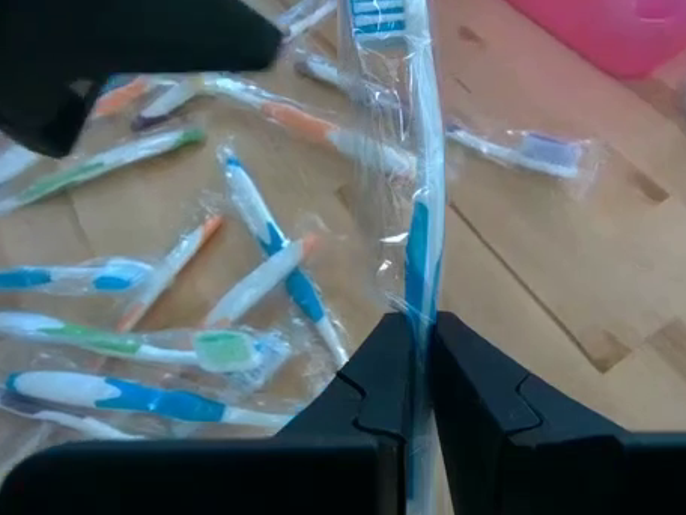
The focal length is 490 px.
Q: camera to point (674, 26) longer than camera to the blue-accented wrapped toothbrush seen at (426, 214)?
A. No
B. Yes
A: B.
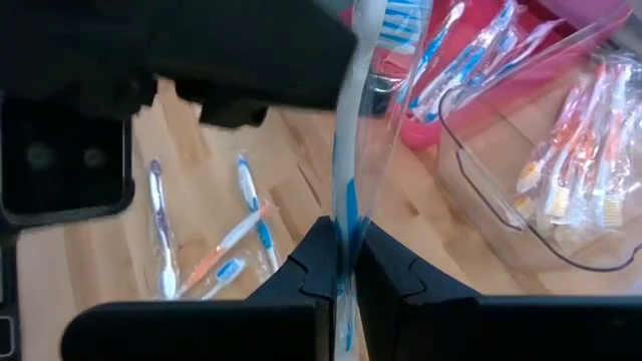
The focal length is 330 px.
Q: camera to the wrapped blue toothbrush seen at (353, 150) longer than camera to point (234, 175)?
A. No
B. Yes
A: A.
